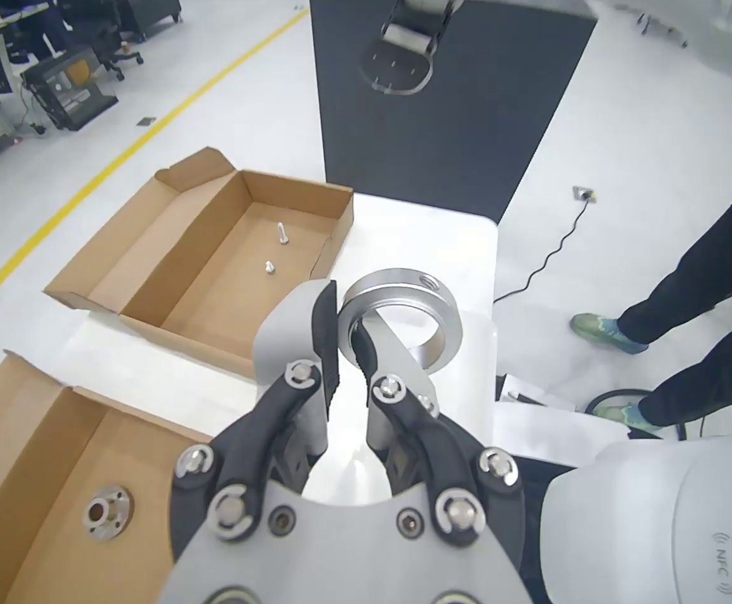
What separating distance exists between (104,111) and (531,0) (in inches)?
118.37

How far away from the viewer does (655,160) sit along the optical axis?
1.96 m

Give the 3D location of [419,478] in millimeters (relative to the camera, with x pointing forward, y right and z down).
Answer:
(72, 13, 43)

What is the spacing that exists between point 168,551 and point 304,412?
35.8cm

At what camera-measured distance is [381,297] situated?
126 millimetres

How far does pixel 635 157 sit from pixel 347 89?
6.859 feet

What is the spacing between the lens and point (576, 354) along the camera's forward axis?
1.24m

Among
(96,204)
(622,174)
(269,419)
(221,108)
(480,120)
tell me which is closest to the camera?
(269,419)

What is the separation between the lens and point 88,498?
30.1cm

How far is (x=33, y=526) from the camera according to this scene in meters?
0.27

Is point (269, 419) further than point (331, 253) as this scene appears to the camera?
No

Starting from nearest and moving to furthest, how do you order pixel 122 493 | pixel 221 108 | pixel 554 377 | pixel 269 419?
pixel 269 419
pixel 122 493
pixel 554 377
pixel 221 108

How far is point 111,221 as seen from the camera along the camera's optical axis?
0.53m

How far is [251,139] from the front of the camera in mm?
1997

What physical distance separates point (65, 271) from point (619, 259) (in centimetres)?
203.8

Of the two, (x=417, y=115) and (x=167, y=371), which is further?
(x=417, y=115)

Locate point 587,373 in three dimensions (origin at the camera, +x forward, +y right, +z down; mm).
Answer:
(1199, 866, 278)

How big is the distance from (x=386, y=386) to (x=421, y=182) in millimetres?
1237

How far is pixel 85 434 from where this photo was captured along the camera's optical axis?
32.9cm

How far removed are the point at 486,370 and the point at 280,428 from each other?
380 mm

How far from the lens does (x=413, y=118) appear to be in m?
1.00

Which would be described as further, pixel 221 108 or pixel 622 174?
pixel 221 108

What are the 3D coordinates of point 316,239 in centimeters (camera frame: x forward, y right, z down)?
(51.8, -8.4, -10.8)
